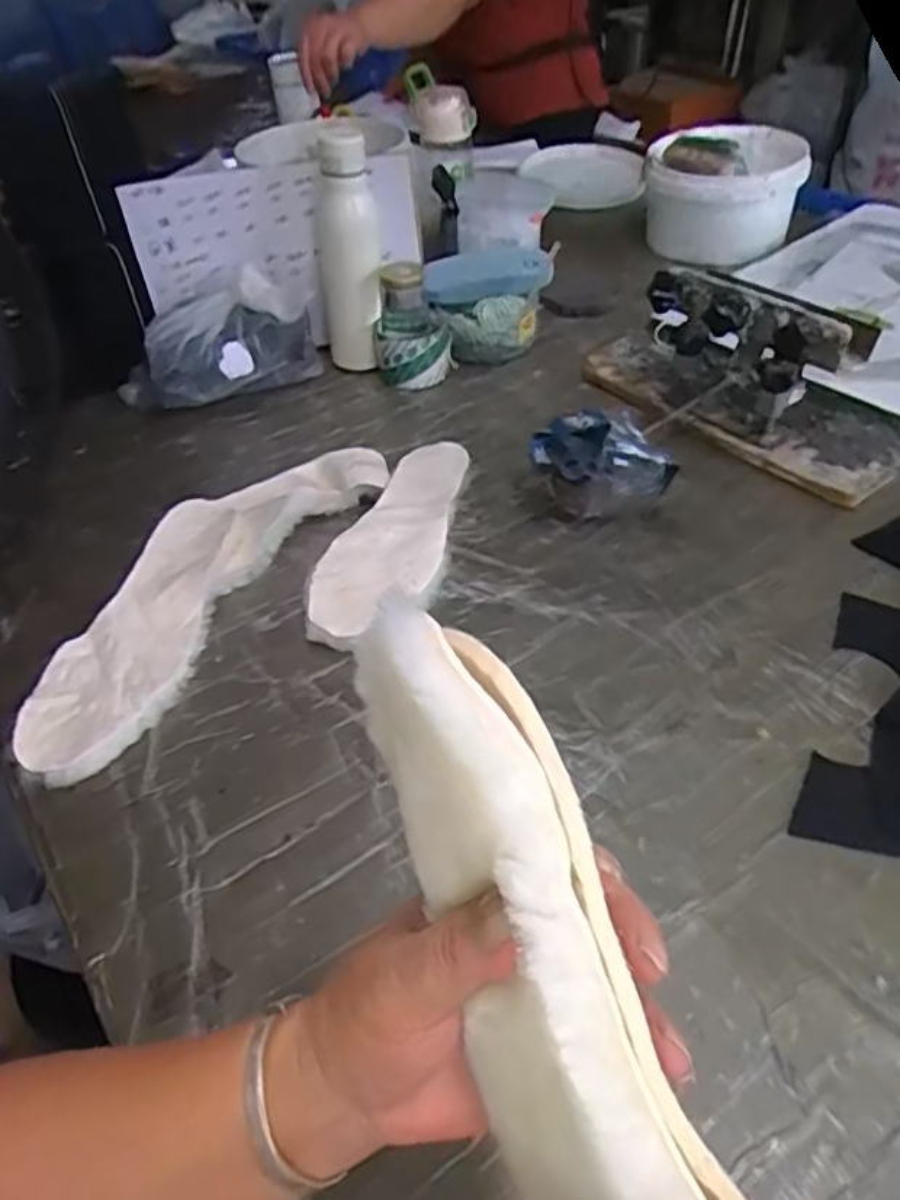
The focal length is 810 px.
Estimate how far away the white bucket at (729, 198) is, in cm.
112.2
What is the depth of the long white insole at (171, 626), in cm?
65.9
